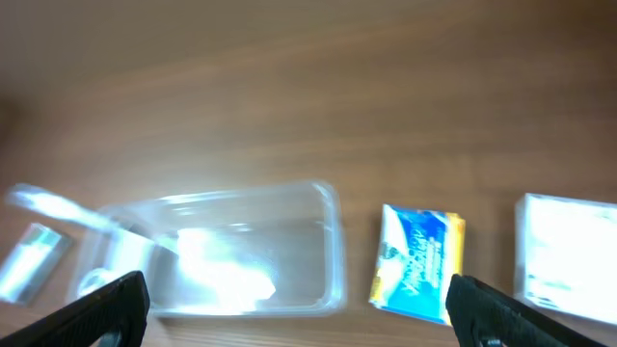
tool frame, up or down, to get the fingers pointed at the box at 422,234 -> Shift down.
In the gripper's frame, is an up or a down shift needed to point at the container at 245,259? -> You'd move down.
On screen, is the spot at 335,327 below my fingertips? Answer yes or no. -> Yes.
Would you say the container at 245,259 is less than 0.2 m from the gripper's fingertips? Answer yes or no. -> no
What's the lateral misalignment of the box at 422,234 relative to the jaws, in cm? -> Something like 12.9 cm right.
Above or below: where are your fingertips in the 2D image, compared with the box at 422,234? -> The fingertips appear below the box at 422,234 in the 2D image.
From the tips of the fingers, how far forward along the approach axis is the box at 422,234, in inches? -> The box at 422,234: 8.5 in.
